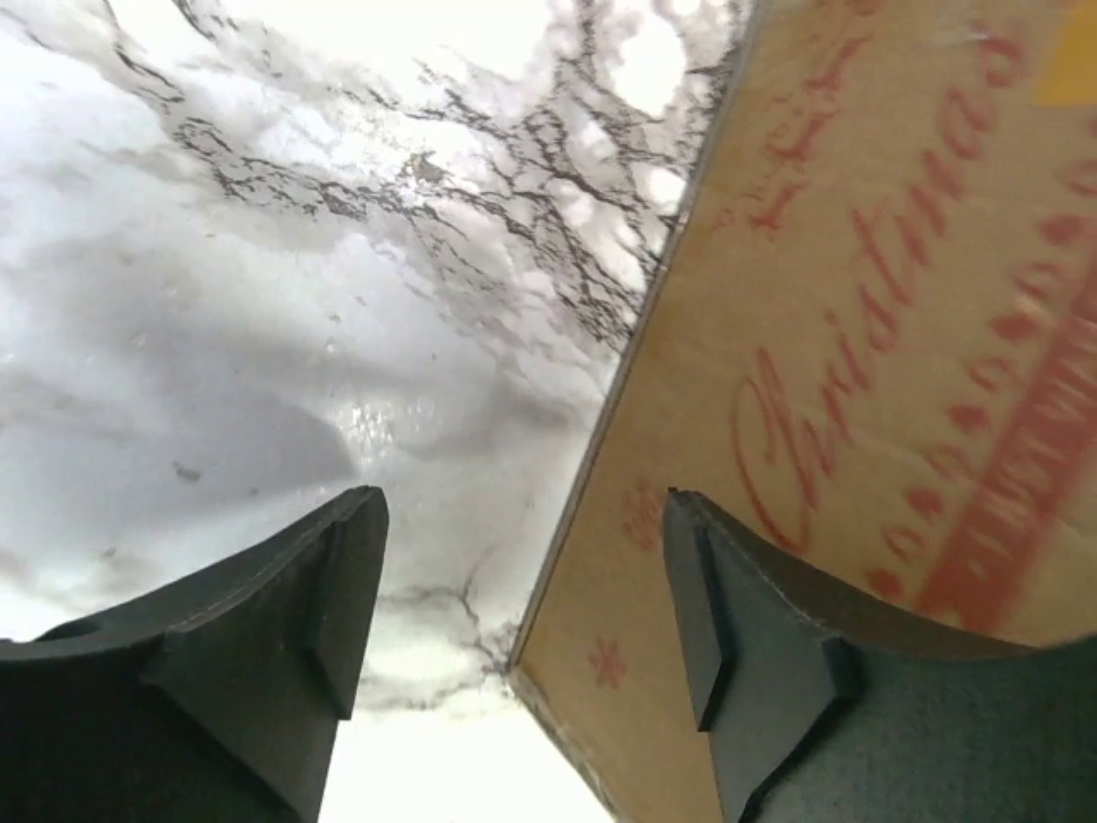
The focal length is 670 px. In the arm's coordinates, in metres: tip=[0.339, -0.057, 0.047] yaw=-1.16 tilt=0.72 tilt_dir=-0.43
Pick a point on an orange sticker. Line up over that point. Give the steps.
Orange sticker: at (1068, 84)
Spot straight below the gripper: (459, 449)
Error right in the picture ~ 0.074 m
Error up in the picture ~ 0.083 m
Picture right, in the arm's axes = (cos(yaw), sin(yaw)) = (cos(-1.16), sin(-1.16)) = (0.399, -0.917)
Picture up, in the arm's axes = (-sin(yaw), cos(yaw)) = (0.917, 0.399)
Move = error right * picture right + error up * picture up = 0.074 * (0.399, -0.917) + 0.083 * (0.917, 0.399) = (0.106, -0.035) m
Target = tip + move = (0.339, -0.057) + (0.106, -0.035) = (0.445, -0.092) m
Length of the move = sqrt(0.106**2 + (-0.035)**2) = 0.112 m
Lined up before the move (within 0.02 m)? 0.112 >= 0.02, so no
